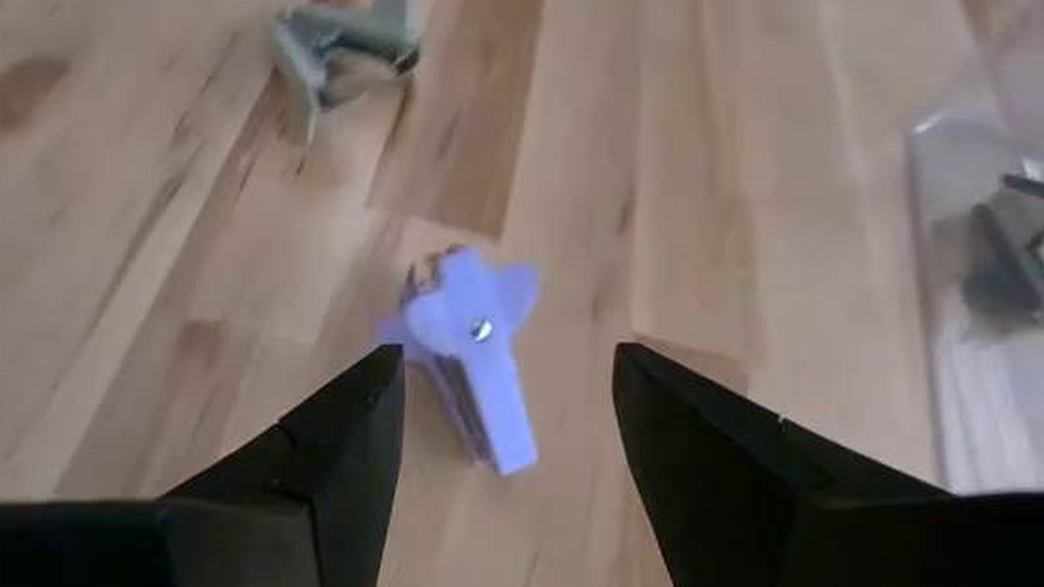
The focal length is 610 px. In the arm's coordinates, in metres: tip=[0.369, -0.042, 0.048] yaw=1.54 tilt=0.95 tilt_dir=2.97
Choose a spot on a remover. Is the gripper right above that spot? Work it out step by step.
Remover: at (472, 347)
Where the gripper would land: (477, 424)
Offset right in the image: about -0.003 m
Offset up in the image: about 0.013 m
Image right, in the arm's axes = (cos(yaw), sin(yaw)) = (cos(1.54), sin(1.54)) = (0.031, 1.000)
Image up, in the arm's axes = (-sin(yaw), cos(yaw)) = (-1.000, 0.031)
Move = offset right * image right + offset up * image up = -0.003 * (0.031, 1.000) + 0.013 * (-1.000, 0.031) = (-0.013, -0.003) m
Goal = tip + move = (0.369, -0.042) + (-0.013, -0.003) = (0.356, -0.045) m
Length of the move = sqrt((-0.013)^2 + (-0.003)^2) = 0.013 m
Lined up (within 0.02 m)? 0.013 < 0.02, so yes
